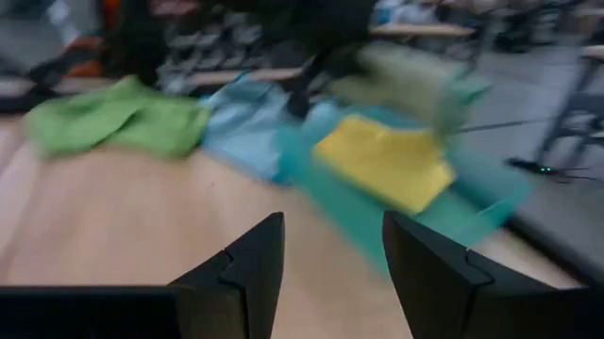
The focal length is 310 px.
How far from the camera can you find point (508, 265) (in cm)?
31.0

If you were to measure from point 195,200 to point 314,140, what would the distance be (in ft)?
0.581

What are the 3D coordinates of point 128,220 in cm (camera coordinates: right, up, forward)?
(-18.5, -5.3, 32.3)

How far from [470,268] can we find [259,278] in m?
0.046

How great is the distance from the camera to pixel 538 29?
4611 mm

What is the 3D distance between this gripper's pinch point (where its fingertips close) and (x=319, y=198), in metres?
0.258

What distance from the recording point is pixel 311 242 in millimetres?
319

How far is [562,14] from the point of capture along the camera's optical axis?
176.88 inches

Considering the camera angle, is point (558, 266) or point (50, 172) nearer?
point (558, 266)

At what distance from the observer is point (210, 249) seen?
0.301m

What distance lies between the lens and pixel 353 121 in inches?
16.23

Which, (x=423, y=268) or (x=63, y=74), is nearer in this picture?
(x=423, y=268)

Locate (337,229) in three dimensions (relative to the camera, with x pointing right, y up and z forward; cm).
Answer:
(3.8, -6.5, 33.9)

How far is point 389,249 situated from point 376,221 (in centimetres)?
21.4

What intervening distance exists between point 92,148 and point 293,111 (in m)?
0.334

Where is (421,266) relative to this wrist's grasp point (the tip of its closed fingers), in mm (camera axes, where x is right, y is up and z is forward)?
(20, -6, -31)

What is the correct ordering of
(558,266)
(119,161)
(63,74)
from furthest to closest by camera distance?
(63,74)
(119,161)
(558,266)

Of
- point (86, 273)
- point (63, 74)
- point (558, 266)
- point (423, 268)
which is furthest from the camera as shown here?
point (63, 74)

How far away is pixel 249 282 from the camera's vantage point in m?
0.062

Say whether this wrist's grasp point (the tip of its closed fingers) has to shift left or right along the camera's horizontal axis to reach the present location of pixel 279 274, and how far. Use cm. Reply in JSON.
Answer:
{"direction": "left", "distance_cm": 1.8}

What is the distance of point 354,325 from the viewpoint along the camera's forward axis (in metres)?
0.246

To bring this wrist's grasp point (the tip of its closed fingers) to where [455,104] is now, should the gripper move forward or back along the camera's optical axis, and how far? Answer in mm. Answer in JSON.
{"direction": "forward", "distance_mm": 151}

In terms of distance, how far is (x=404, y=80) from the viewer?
0.895 feet

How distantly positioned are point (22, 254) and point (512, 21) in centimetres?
598.2

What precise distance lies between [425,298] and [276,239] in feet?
0.135

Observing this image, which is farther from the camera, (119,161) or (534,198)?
(534,198)

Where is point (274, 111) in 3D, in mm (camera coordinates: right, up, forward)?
(-49, 100, 516)
